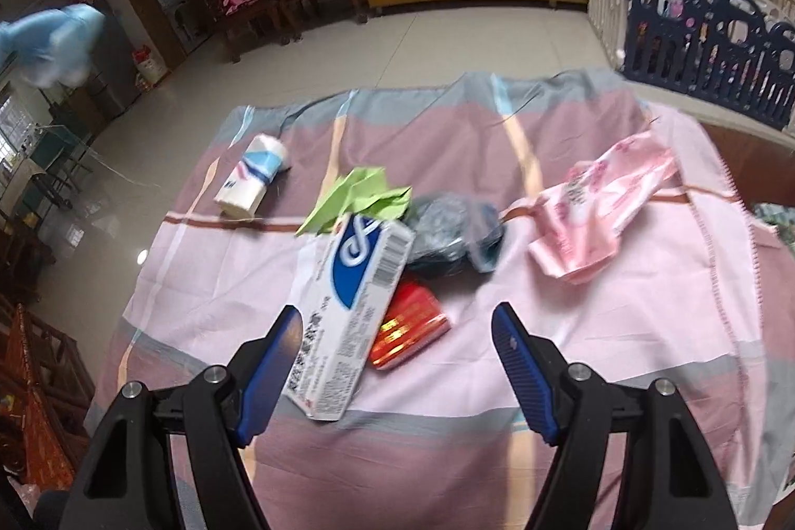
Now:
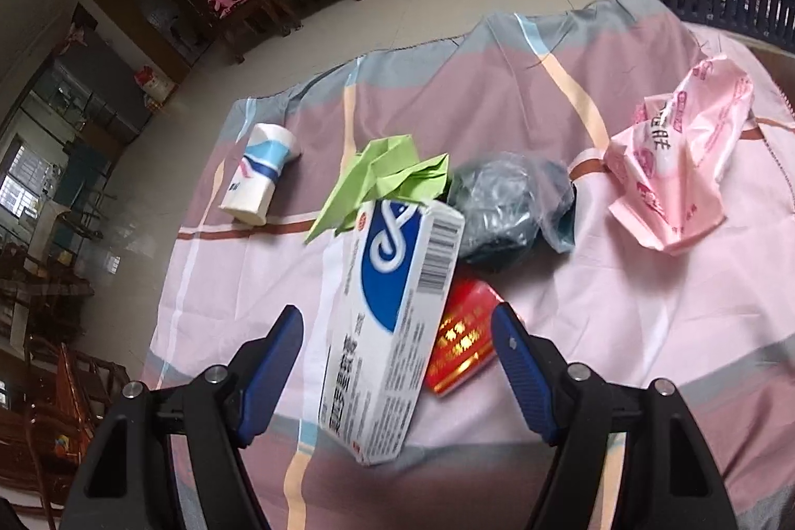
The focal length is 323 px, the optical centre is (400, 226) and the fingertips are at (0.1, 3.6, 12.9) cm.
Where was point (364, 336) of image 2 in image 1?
[328, 312]
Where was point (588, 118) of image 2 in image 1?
[529, 174]
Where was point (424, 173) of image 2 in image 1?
[390, 200]
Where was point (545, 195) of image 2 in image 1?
[476, 228]
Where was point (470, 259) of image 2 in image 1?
[414, 266]
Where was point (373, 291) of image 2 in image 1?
[339, 279]
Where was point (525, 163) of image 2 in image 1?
[465, 203]
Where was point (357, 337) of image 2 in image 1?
[322, 313]
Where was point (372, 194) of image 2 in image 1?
[349, 209]
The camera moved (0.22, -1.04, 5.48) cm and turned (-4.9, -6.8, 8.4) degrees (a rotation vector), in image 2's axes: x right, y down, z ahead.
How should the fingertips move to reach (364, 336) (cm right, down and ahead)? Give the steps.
In image 1: (328, 312)
Lens distortion: small
Corrected for the turn = (328, 312) rotated by (4.9, 6.8, -8.4) degrees = (379, 288)
Parallax in y = 288 - 336 = -48 px
Pixels from centre = 288 - 226 = 62 px
Depth = (focal length × move down - pixels from centre × move ahead) / parallax = (323 × (-1.04) - 62 × 5.48) / (-48) = (-335.92 - 339.76) / (-48) = -675.68 / (-48) = 14.1 cm
Right of the camera ≈ -1.6 cm
Down from the camera ≈ 5.0 cm
From the fingertips = (right, down, depth) - fingertips = (-1.6, 5.0, 14.1) - (0.1, 3.6, 12.9) = (-1.7, 1.4, 1.2) cm
If I closed now, would that point be between the fingertips? maybe
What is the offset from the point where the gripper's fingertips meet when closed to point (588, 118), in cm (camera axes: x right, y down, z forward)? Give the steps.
In image 1: (529, 174)
Lens distortion: too large to triangulate
Estimated depth ≈ 18.4 cm
Right of the camera ≈ 12.8 cm
Down from the camera ≈ -7.3 cm
From the fingertips = (right, down, depth) - fingertips = (12.8, -7.3, 18.4) - (0.1, 3.6, 12.9) = (12.7, -10.9, 5.5) cm
If I closed now, would that point be between the fingertips? no
